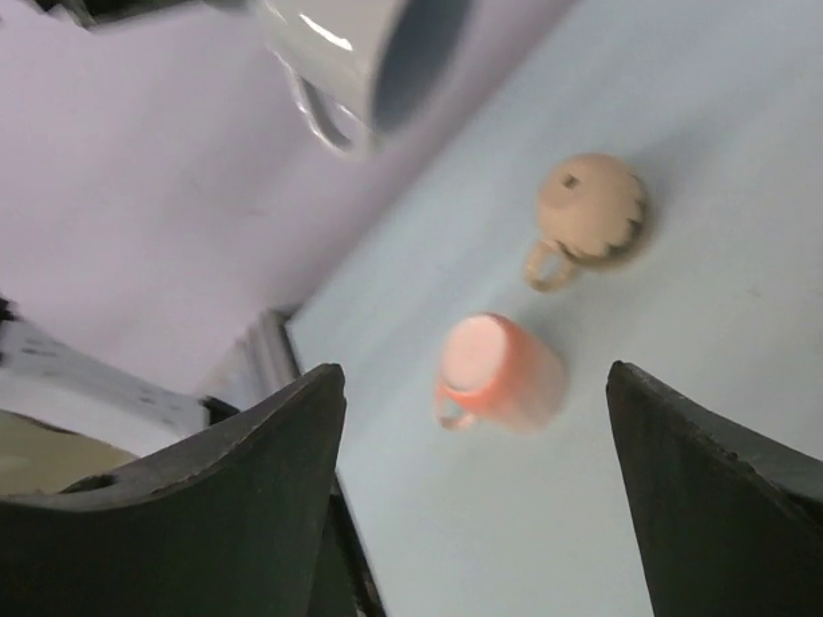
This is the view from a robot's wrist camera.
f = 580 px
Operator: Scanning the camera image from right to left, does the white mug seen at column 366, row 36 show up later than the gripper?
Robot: yes
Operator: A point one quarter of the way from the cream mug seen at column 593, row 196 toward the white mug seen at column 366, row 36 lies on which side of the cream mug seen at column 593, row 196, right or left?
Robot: left
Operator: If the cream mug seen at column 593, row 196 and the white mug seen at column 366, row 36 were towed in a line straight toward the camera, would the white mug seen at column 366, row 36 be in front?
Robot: yes
